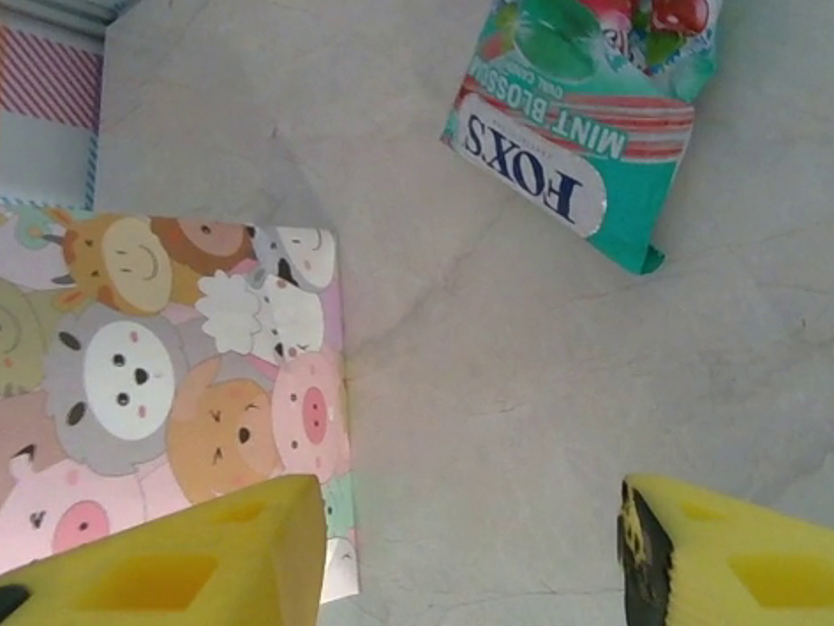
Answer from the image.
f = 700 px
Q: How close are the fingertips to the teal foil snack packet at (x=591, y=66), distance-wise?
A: Estimated at 203 mm.
